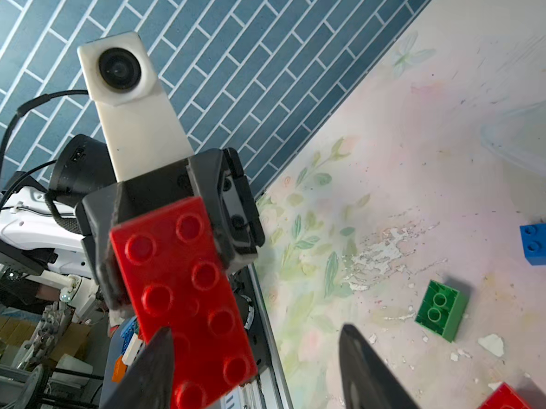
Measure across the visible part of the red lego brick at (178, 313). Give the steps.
Physical size ~ 3.1 cm
Edge pixels: (140, 326), (233, 295)
Size in the image = sqrt((233 - 140)**2 + (326 - 295)**2) = 98 px
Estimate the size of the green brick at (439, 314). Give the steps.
Physical size ~ 4.9 cm
Edge pixels: (433, 331), (450, 287)
Size in the image = sqrt((450 - 433)**2 + (331 - 287)**2) = 47 px
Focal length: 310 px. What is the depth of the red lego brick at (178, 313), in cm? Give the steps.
Distance = focal length * physical size / size in the image = 310 * 3.1 / 98 = 9.8 cm
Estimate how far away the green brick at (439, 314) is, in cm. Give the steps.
Distance = focal length * physical size / size in the image = 310 * 4.9 / 47 = 32.3 cm
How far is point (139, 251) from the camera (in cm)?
9.9
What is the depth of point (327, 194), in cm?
58.5
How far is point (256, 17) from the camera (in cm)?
65.6
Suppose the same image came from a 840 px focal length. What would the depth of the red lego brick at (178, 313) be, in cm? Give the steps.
Distance = focal length * physical size / size in the image = 840 * 3.1 / 98 = 26.6 cm
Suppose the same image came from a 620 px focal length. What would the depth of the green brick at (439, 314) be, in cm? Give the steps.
Distance = focal length * physical size / size in the image = 620 * 4.9 / 47 = 64.6 cm
